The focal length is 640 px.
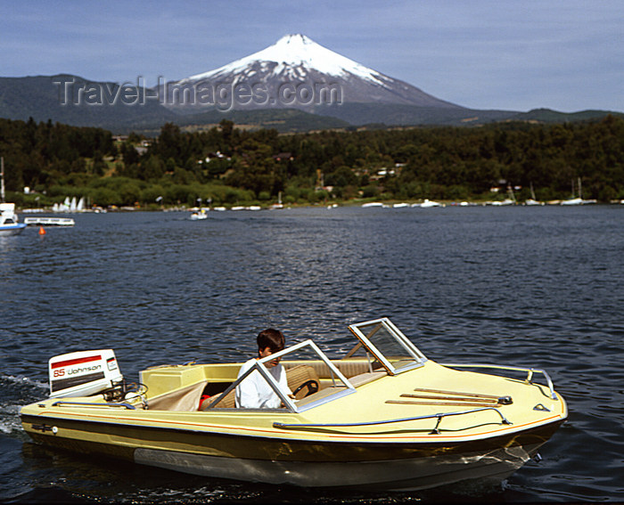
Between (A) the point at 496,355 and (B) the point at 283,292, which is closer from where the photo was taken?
(A) the point at 496,355

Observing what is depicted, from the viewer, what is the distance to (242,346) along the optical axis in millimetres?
16469

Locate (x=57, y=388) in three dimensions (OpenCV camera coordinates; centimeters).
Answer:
(-397, 213, 998)

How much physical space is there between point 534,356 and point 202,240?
52838 mm

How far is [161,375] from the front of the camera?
390 inches

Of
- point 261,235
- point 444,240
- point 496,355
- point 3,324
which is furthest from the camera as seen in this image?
point 261,235

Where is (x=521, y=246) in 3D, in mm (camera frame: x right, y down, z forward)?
(16202, -482, 49406)

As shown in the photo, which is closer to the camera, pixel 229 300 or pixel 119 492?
pixel 119 492

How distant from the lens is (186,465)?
8352mm

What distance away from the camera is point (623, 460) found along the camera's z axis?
870cm

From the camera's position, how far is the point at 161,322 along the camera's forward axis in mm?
19656

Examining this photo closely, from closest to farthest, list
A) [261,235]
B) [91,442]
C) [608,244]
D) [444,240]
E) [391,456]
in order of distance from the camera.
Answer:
[391,456]
[91,442]
[608,244]
[444,240]
[261,235]

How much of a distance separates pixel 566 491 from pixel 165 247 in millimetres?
49795

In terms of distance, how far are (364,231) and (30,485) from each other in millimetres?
70070

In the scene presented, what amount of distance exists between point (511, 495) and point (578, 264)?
3008 cm

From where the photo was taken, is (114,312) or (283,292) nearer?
(114,312)

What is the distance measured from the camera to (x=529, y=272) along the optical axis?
31.6 m

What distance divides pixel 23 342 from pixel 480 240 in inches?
1820

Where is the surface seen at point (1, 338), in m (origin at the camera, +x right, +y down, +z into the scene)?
(-8.54, 2.38, 17.59)

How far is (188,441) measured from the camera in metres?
8.15

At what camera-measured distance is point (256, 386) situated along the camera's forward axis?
8297 millimetres

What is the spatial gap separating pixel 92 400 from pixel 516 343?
34.6 feet

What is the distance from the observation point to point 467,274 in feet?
102
